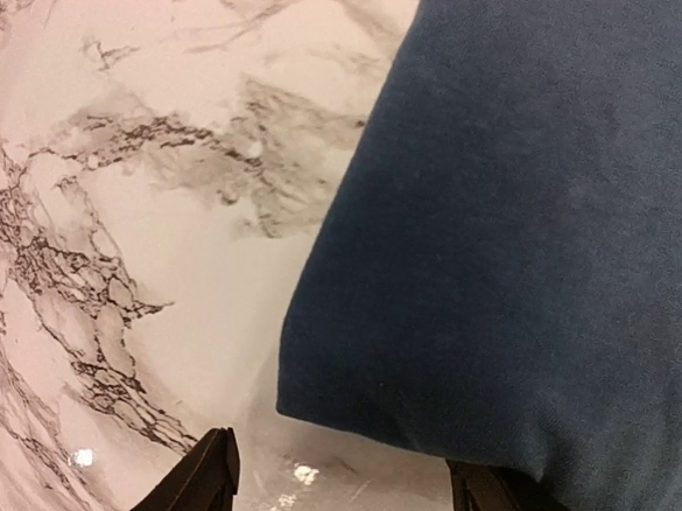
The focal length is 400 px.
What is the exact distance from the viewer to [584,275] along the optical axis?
0.250 ft

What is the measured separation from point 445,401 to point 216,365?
66mm

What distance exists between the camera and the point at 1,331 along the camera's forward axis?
0.463ft

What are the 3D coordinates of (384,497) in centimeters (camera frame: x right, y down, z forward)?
(1.3, 7.1, 10.3)

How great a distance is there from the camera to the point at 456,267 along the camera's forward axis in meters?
0.09

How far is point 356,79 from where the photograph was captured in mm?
101

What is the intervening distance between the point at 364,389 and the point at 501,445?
36 mm

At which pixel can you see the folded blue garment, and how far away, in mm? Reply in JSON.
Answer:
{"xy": [533, 238], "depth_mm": 80}

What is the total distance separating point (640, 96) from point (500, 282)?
0.192 feet

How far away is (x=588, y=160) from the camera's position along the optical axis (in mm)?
77

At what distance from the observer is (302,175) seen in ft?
0.34

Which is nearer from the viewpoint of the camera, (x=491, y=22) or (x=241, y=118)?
(x=491, y=22)

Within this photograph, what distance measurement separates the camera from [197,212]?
0.370ft

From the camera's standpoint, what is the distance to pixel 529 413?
77mm

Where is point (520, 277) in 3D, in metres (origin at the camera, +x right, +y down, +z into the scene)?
(0.039, 0.005, 0.081)

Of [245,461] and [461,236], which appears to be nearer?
[461,236]
